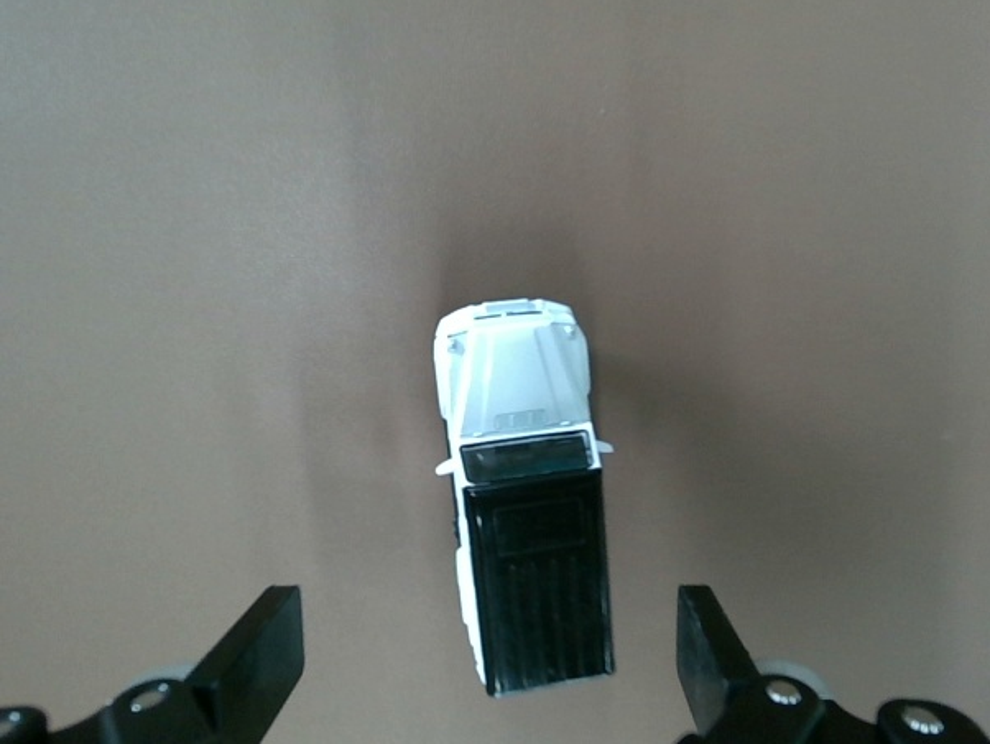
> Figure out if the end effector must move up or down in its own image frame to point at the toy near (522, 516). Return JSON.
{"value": "up"}
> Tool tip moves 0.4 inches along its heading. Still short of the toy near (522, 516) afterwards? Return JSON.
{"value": true}
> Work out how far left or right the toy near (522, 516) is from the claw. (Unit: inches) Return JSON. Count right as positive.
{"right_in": 0.3}
